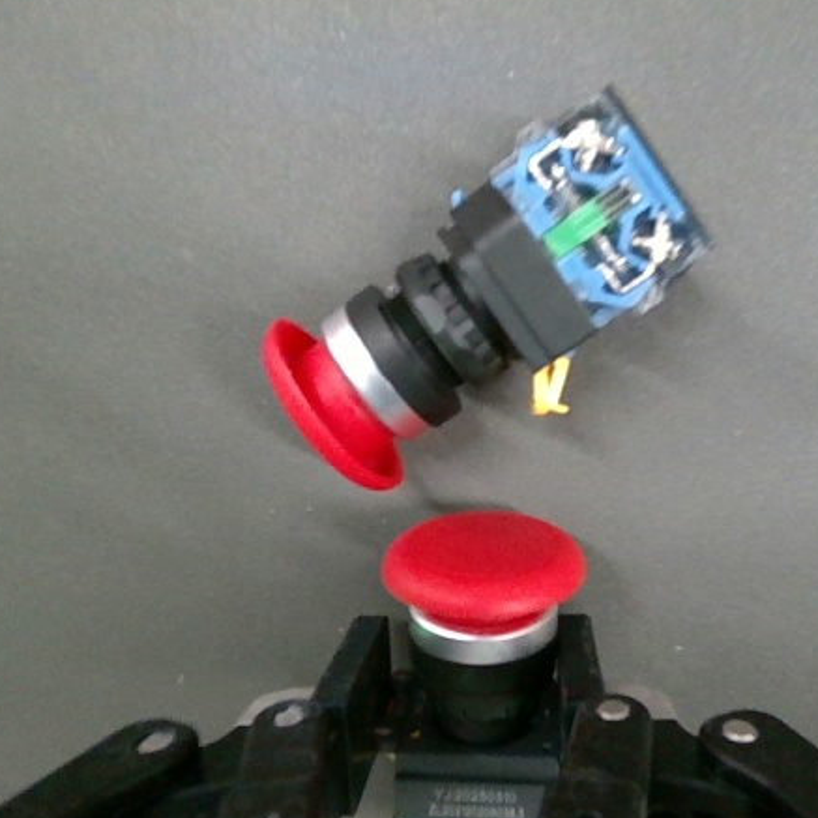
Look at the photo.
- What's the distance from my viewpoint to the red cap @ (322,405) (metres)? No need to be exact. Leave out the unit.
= 0.13
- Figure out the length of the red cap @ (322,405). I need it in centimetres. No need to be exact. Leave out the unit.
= 4
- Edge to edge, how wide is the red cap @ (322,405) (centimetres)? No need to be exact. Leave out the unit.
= 1
